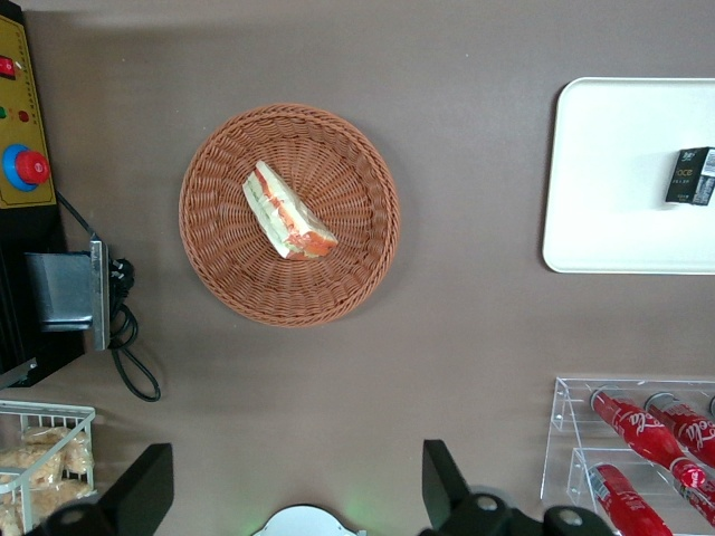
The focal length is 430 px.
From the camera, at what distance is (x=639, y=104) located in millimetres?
581

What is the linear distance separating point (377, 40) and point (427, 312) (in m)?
0.385

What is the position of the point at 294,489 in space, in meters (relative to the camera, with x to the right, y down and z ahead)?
(-0.112, 0.365, 0.728)

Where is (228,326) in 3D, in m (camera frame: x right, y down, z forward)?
(-0.204, 0.082, 0.667)

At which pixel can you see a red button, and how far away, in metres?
[22, 168], 0.546 metres

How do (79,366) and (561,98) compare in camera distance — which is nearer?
(561,98)

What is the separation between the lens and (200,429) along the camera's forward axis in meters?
0.708

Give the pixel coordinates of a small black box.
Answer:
(692,176)

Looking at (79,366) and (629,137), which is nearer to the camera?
(629,137)

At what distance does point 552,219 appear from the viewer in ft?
2.022

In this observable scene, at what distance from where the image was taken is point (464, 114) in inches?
23.26

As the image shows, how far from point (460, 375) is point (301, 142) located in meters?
0.423

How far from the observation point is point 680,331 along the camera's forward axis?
0.651 m

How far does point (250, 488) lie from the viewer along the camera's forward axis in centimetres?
73.1

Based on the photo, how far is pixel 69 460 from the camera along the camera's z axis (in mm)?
674

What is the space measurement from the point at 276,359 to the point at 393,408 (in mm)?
202

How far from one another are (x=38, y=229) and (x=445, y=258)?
1.858 feet

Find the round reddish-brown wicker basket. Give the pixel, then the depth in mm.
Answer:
(358,235), 618 mm

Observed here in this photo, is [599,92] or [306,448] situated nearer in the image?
[599,92]

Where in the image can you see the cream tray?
[615, 179]

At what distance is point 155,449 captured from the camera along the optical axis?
134 mm

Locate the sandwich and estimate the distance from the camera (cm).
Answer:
[286,212], 51.6 cm
